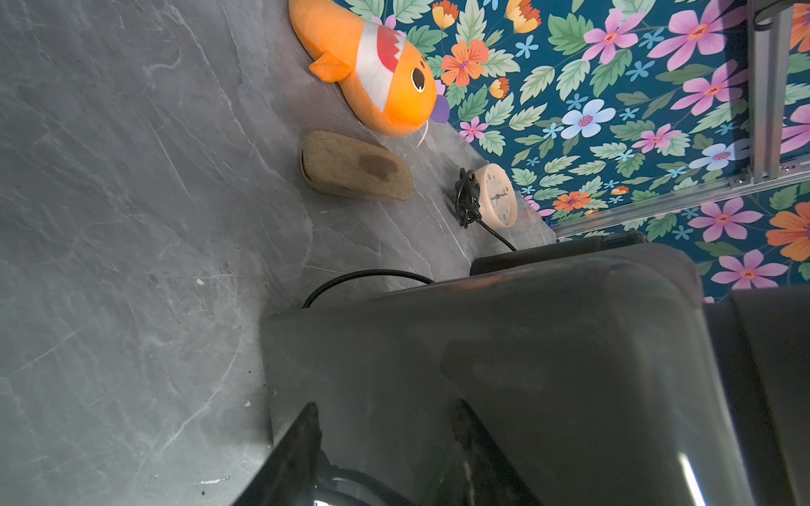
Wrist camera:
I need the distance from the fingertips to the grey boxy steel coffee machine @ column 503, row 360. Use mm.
41 millimetres from the fingertips.
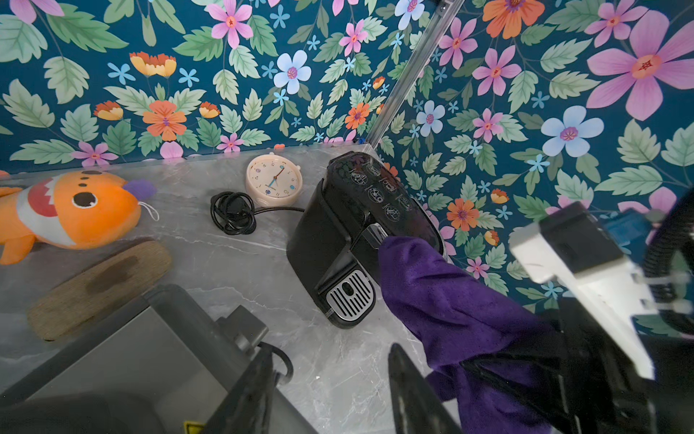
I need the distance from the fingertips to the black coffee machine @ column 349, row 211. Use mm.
234 millimetres from the fingertips.
